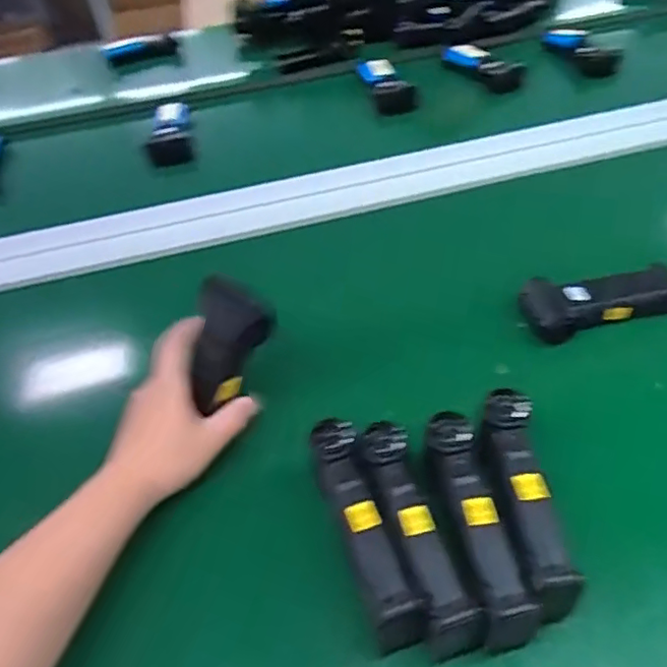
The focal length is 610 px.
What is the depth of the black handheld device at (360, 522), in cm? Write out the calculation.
Opposite edges: (323, 419), (407, 646)
Physical size ~ 17.2 cm
Apparent size = sqrt((407 - 323)**2 + (646 - 419)**2) = 242 px
Depth = focal length * physical size / apparent size = 610 * 17.2 / 242 = 43.4 cm
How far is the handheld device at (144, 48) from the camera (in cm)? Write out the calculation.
Opposite edges: (104, 56), (178, 42)
Physical size ~ 14.6 cm
Apparent size = sqrt((178 - 104)**2 + (56 - 42)**2) = 75 px
Depth = focal length * physical size / apparent size = 610 * 14.6 / 75 = 118.7 cm
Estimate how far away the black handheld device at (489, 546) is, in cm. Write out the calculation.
Opposite edges: (441, 412), (518, 647)
Physical size ~ 17.6 cm
Apparent size = sqrt((518 - 441)**2 + (647 - 412)**2) = 247 px
Depth = focal length * physical size / apparent size = 610 * 17.6 / 247 = 43.5 cm
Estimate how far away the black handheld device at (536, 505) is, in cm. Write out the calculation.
Opposite edges: (494, 390), (563, 617)
Physical size ~ 16.8 cm
Apparent size = sqrt((563 - 494)**2 + (617 - 390)**2) = 237 px
Depth = focal length * physical size / apparent size = 610 * 16.8 / 237 = 43.2 cm
